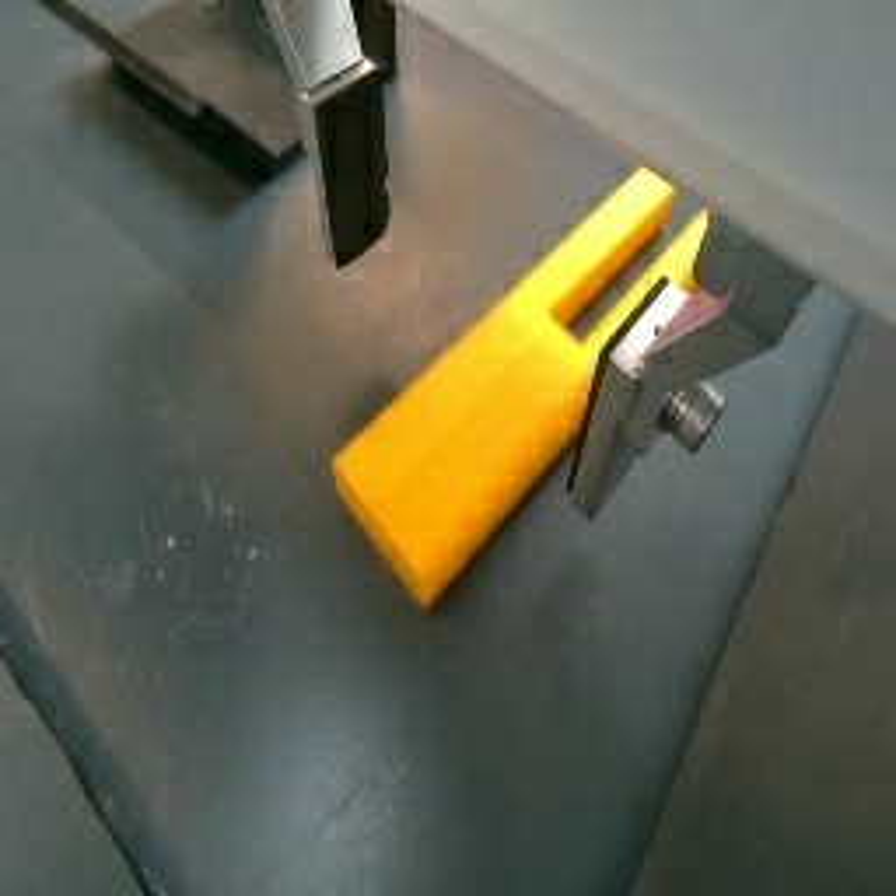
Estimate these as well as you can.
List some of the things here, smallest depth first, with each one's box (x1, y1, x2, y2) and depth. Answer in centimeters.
- yellow plastic block: [332, 172, 704, 606], 15.1 cm
- black metal plate: [46, 0, 396, 172], 25.2 cm

